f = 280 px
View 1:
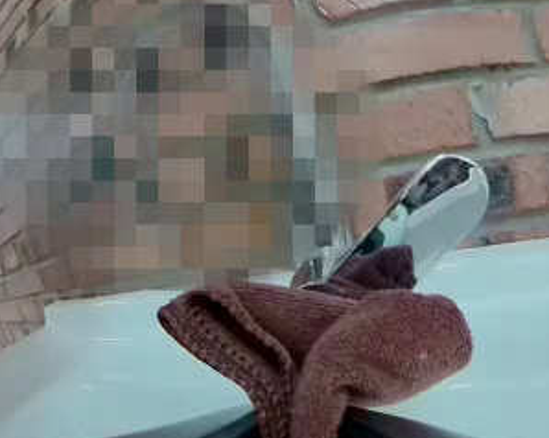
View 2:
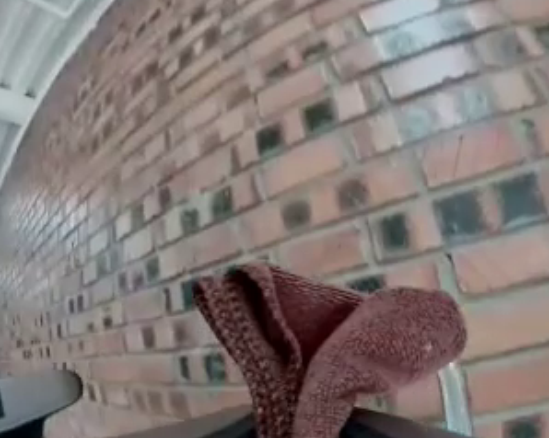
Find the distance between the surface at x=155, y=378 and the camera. 457 millimeters.
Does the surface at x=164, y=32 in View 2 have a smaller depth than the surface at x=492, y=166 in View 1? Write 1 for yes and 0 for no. 0
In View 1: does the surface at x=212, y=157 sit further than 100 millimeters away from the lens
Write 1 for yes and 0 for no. 1
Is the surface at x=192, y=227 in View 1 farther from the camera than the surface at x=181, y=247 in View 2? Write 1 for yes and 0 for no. 0
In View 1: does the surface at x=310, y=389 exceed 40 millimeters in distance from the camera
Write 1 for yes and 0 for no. 1
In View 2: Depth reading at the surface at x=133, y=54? 729 millimeters.
